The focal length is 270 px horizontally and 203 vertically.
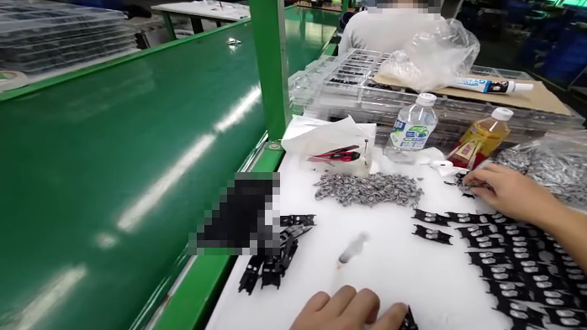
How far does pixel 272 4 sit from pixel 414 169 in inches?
16.53

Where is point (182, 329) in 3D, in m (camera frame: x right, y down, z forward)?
(-0.108, 0.223, 0.314)

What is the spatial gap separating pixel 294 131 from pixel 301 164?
8.2 centimetres

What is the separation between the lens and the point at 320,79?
0.577 metres

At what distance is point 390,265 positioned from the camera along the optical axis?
0.336 m

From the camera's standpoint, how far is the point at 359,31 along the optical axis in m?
1.010

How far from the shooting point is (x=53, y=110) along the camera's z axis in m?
0.981

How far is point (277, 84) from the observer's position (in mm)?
478

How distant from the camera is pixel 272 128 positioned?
0.536 meters

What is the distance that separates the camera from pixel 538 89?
0.514 metres

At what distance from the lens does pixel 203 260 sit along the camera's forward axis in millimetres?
377

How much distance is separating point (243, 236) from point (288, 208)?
76 millimetres

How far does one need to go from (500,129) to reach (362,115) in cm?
27.4

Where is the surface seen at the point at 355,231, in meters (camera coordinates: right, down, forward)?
(0.088, 0.125, 0.376)

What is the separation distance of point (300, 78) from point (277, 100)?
206 mm

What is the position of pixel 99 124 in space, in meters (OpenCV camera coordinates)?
(-0.696, -0.205, 1.170)

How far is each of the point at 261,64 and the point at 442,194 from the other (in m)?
0.428

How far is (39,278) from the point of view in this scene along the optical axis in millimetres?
1922
